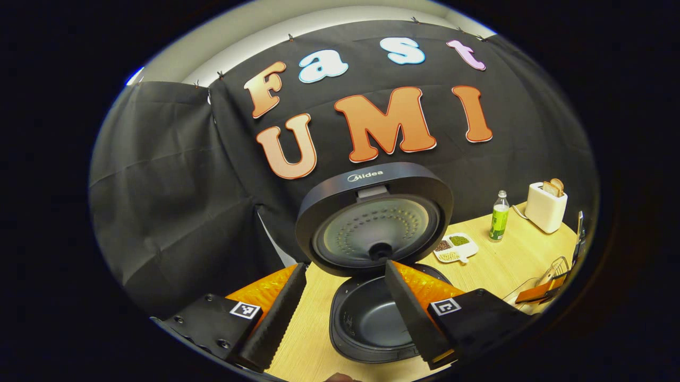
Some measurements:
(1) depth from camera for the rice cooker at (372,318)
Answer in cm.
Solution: 27.7 cm
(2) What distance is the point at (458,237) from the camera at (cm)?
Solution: 52.8 cm
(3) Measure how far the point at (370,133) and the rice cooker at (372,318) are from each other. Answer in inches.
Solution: 27.6 in
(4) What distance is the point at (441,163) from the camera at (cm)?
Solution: 59.6 cm
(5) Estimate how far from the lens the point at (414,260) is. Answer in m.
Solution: 0.298 m
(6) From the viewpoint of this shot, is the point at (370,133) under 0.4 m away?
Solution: no
